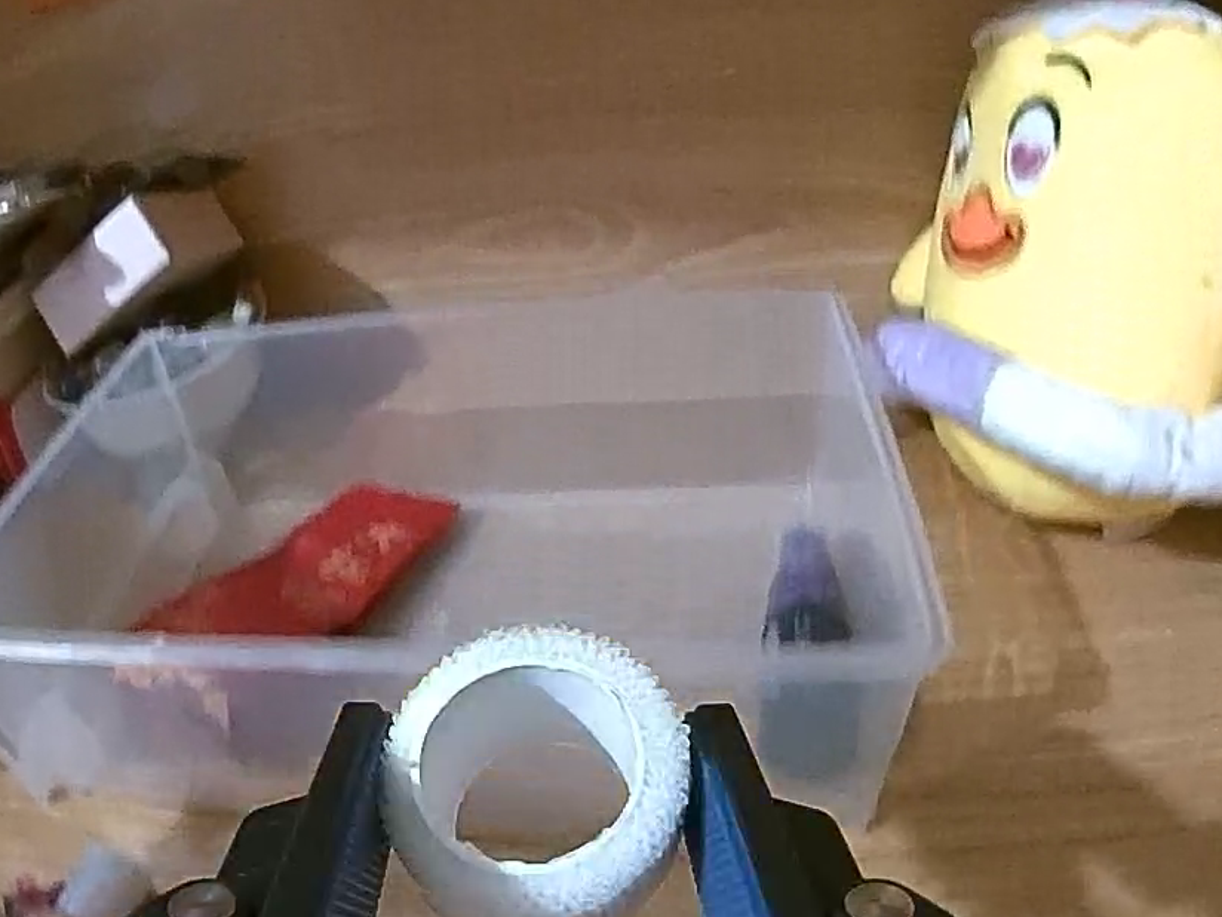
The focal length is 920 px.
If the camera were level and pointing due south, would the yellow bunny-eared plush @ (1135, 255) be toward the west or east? west
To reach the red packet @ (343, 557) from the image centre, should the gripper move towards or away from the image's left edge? towards
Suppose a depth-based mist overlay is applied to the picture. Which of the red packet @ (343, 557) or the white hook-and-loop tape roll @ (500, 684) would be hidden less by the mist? the white hook-and-loop tape roll
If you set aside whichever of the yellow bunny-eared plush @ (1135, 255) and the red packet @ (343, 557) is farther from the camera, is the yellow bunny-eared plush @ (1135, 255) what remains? yes
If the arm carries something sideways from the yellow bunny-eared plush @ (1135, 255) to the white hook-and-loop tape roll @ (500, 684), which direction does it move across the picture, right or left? left
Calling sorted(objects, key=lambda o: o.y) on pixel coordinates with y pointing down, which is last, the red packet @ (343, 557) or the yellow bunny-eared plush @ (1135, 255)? the red packet
